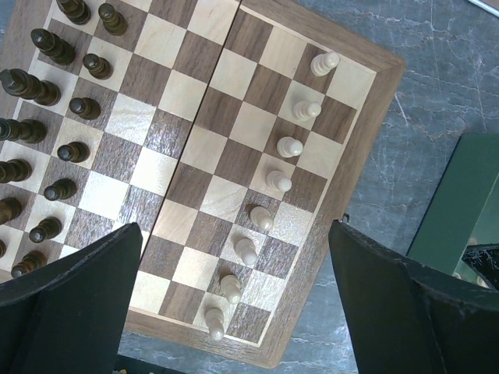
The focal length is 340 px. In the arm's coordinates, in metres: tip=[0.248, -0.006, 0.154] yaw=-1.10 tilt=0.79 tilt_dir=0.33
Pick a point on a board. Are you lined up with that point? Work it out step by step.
Board: at (210, 58)
Where the gripper would land if lowered straight down: (215, 196)
Gap right in the image ≈ -0.004 m
Gap up in the image ≈ 0.105 m
Image right, in the arm's axes = (cos(yaw), sin(yaw)) = (cos(-1.10), sin(-1.10)) = (0.454, -0.891)
Image up, in the arm's axes = (-sin(yaw), cos(yaw)) = (0.891, 0.454)
Move = gap right * image right + gap up * image up = -0.004 * (0.454, -0.891) + 0.105 * (0.891, 0.454) = (0.092, 0.051) m
New position = tip + move = (0.248, -0.006) + (0.092, 0.051) = (0.340, 0.045) m
Length of the move = sqrt(0.092^2 + 0.051^2) = 0.105 m
Lined up (within 0.02 m)? 0.105 >= 0.02, so no
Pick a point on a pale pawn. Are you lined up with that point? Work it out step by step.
Pale pawn: at (324, 62)
Where the gripper would land if lowered straight down: (215, 196)
Gap right in the image ≈ 0.078 m
Gap up in the image ≈ 0.100 m
Image right, in the arm's axes = (cos(yaw), sin(yaw)) = (cos(-1.10), sin(-1.10)) = (0.454, -0.891)
Image up, in the arm's axes = (-sin(yaw), cos(yaw)) = (0.891, 0.454)
Move = gap right * image right + gap up * image up = 0.078 * (0.454, -0.891) + 0.100 * (0.891, 0.454) = (0.125, -0.024) m
New position = tip + move = (0.248, -0.006) + (0.125, -0.024) = (0.373, -0.030) m
Length of the move = sqrt(0.125^2 + (-0.024)^2) = 0.127 m
Lined up (within 0.02 m)? 0.127 >= 0.02, so no
